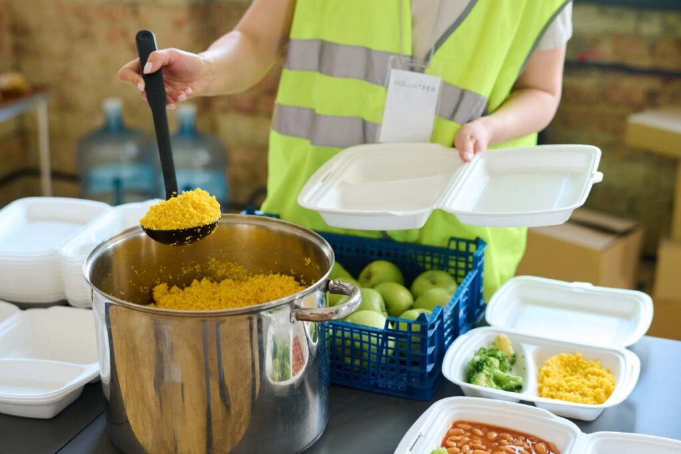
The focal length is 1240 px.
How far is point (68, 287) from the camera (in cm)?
197.7
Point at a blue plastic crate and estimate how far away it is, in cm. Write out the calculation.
Pixel: (403, 338)
Edges: (364, 389), (452, 238)
Apparent size = sqrt((452 - 364)^2 + (389 - 238)^2) = 175 px
Physical size: about 25.6 cm
Distance = focal length * physical size / apparent size = 1240 * 25.6 / 175 = 181.4 cm
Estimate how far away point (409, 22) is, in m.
2.017
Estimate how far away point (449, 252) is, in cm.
204.8
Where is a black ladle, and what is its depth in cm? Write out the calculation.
Pixel: (163, 146)
Edges: (143, 30), (183, 244)
Apparent size = sqrt((183 - 143)^2 + (244 - 30)^2) = 218 px
Physical size: about 32.2 cm
Distance = focal length * physical size / apparent size = 1240 * 32.2 / 218 = 183.2 cm
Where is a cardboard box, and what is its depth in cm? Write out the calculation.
Pixel: (585, 250)
Edges: (525, 252), (640, 249)
Apparent size = sqrt((640 - 525)^2 + (252 - 249)^2) = 115 px
Physical size: about 28.8 cm
Distance = focal length * physical size / apparent size = 1240 * 28.8 / 115 = 310.5 cm
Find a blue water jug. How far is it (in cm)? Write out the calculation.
Pixel: (117, 161)
Edges: (105, 100), (126, 201)
Apparent size = sqrt((126 - 105)^2 + (201 - 100)^2) = 103 px
Physical size: about 31.7 cm
Distance = focal length * physical size / apparent size = 1240 * 31.7 / 103 = 381.6 cm
